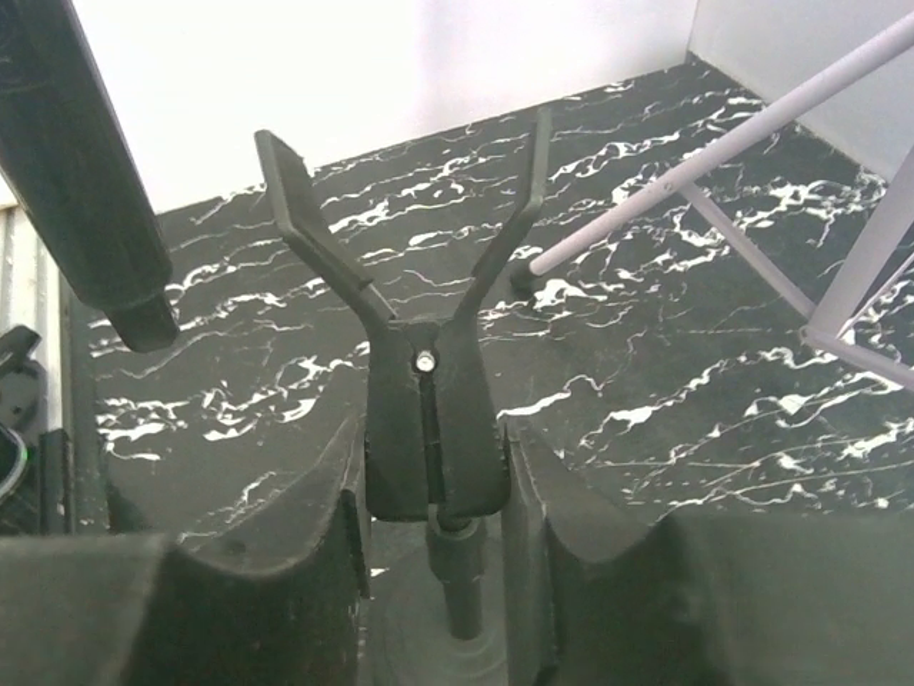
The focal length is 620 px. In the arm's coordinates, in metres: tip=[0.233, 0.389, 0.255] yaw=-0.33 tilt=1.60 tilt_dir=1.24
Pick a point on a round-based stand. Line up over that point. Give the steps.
Round-based stand: at (419, 656)
Going straight down, the gripper lands at: (444, 428)
Error right in the picture ≈ -0.021 m
Error up in the picture ≈ 0.013 m, ignoring height (the point only appears below the landing spot because of the viewpoint)
Picture right, in the arm's axes = (cos(yaw), sin(yaw)) = (cos(-0.33), sin(-0.33)) = (0.946, -0.324)
Picture up, in the arm's axes = (-sin(yaw), cos(yaw)) = (0.324, 0.946)
Move = error right · picture right + error up · picture up = -0.021 · (0.946, -0.324) + 0.013 · (0.324, 0.946) = (-0.016, 0.019) m
Goal = tip + move = (0.233, 0.389) + (-0.016, 0.019) = (0.217, 0.408) m
Distance to move = √((-0.016)² + 0.019²) = 0.025 m
Lined up to begin with (within 0.02 m)? 0.025 ≥ 0.02, so no
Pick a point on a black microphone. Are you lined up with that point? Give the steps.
Black microphone: at (7, 49)
Going straight down, the gripper lands at: (444, 428)
Error right in the picture ≈ -0.097 m
Error up in the picture ≈ 0.061 m
Picture right, in the arm's axes = (cos(yaw), sin(yaw)) = (cos(-0.33), sin(-0.33)) = (0.946, -0.324)
Picture up, in the arm's axes = (-sin(yaw), cos(yaw)) = (0.324, 0.946)
Move = error right · picture right + error up · picture up = -0.097 · (0.946, -0.324) + 0.061 · (0.324, 0.946) = (-0.072, 0.089) m
Goal = tip + move = (0.233, 0.389) + (-0.072, 0.089) = (0.161, 0.478) m
Distance to move = √((-0.072)² + 0.089²) = 0.114 m
Lined up (within 0.02 m)? 0.114 ≥ 0.02, so no
